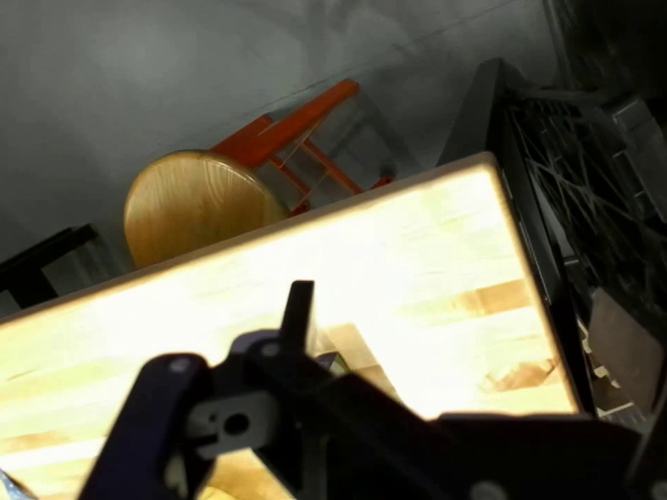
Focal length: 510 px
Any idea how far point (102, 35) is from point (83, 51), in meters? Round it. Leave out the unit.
0.10

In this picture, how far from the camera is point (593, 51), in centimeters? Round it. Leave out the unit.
115

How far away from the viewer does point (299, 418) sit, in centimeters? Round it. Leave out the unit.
10

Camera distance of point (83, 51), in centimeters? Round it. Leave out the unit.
163

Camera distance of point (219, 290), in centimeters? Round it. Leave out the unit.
49

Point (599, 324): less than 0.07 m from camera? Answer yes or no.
no

